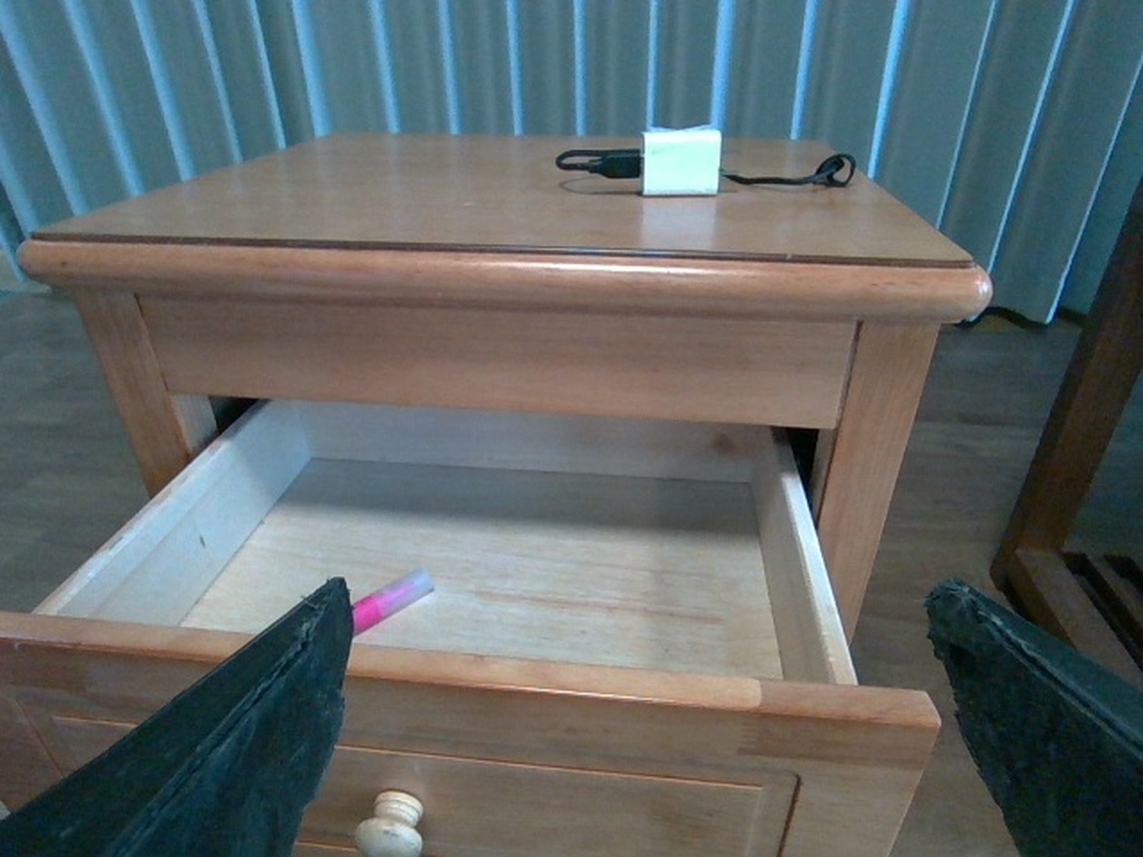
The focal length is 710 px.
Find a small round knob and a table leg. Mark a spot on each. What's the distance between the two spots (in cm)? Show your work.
Small round knob: pixel (379, 829), depth ≈ 26.3 cm
Table leg: pixel (863, 456), depth ≈ 38.5 cm
Difference in the image plane ≈ 26.7 cm
Depth difference = 38.5 − 26.3 = 12.2 cm
Straight-line distance = √(difference in the image plane² + depth difference²) = √(26.7² + 12.2²) = 29.4 cm
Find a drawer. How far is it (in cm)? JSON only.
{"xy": [620, 673], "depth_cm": 24.1}
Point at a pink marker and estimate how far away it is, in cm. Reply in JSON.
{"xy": [395, 597], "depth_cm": 41.1}
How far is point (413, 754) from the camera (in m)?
0.262
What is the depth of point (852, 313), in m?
0.336
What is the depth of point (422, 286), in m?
0.348
